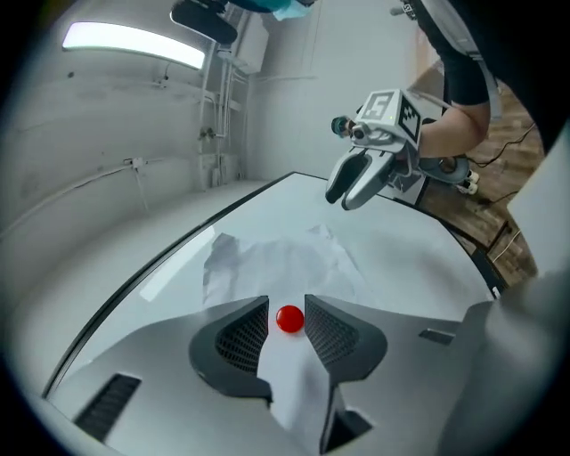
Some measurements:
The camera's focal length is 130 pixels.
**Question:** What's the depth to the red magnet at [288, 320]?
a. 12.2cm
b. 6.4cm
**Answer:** a.

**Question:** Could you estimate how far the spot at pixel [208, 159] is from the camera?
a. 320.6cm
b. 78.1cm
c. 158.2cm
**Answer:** c.

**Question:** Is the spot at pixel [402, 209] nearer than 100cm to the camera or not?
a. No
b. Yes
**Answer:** b.

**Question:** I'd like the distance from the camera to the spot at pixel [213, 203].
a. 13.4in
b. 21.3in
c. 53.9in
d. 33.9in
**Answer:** c.

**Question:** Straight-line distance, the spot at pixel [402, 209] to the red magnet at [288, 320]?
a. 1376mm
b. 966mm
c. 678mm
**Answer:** c.

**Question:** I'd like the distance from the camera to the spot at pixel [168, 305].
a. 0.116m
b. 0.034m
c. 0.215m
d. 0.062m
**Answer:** a.

